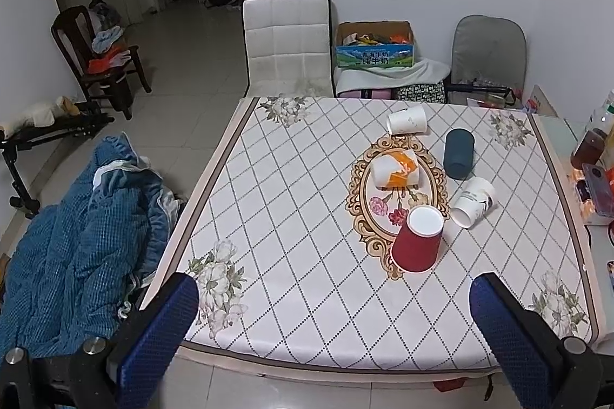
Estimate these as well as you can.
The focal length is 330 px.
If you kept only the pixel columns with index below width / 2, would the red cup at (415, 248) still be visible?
No.
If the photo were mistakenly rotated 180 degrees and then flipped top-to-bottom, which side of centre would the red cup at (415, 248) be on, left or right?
Left.
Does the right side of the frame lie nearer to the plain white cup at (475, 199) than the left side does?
Yes.
